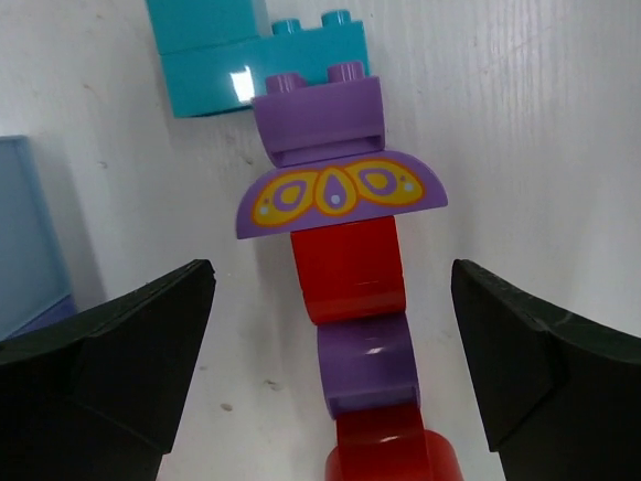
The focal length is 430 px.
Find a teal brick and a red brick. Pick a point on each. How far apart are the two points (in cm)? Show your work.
Teal brick: at (255, 45), depth ≈ 13.1 cm
Red brick: at (349, 271), depth ≈ 13.4 cm
Offset across the image ≈ 7.5 cm
Depth offset = 13.4 − 13.1 = 0.3 cm
Straight-line distance = √(offset across the image² + depth offset²) = √(7.5² + 0.3²) = 7.5 cm
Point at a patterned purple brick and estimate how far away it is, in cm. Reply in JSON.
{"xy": [333, 164], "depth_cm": 12.3}
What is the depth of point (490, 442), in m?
0.11
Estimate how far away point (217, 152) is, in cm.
18.5
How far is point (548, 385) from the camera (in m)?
0.08
